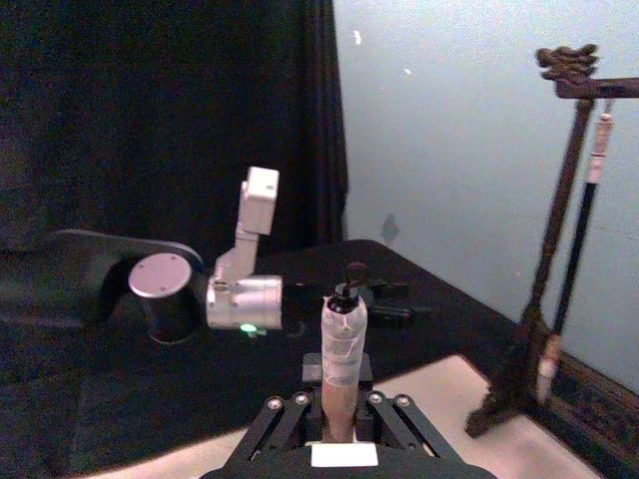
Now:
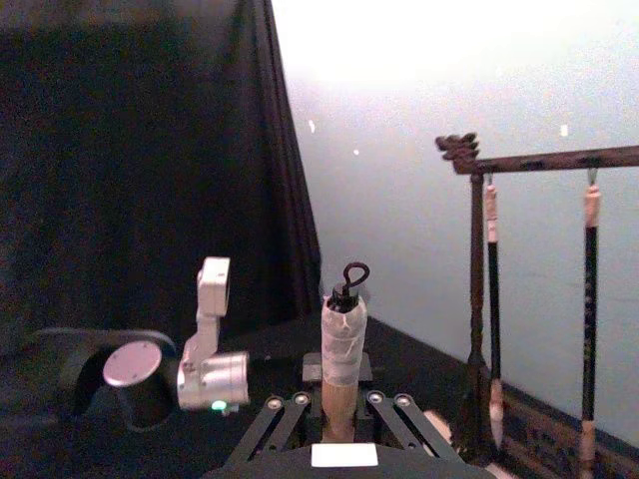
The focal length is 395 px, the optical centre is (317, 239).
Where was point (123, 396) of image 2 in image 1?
[148, 307]
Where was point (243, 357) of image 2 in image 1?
[277, 282]
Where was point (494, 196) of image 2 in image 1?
[609, 127]
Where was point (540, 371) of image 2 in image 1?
[582, 329]
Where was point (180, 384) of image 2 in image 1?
[209, 302]
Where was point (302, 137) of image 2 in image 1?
[344, 48]
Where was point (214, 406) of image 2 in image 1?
[242, 328]
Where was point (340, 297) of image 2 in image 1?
on the gripper
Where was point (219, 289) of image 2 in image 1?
[266, 204]
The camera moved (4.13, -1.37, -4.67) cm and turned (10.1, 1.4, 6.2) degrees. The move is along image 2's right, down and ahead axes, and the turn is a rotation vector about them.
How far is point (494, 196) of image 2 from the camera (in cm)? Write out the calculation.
Same point in image 1: (609, 127)
Lens distortion: small
With the camera's turn undone = (609, 127) rotated by (-10.1, -1.4, -6.2) degrees = (574, 172)
Shift in x = 574 − 494 = 80 px
Pixels from centre = 574 − 317 = 257 px
Depth = (focal length × move right − pixels from centre × move ahead) / shift = (395 × 4.13 − 257 × (-4.67)) / 80 = (1631.35 − (-1200.19)) / 80 = 2831.54 / 80 = 35.4 cm
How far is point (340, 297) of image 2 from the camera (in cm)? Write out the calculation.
Same point in image 1: it moves with the camera, so can't triangulate
Depth ≈ 11.6 cm
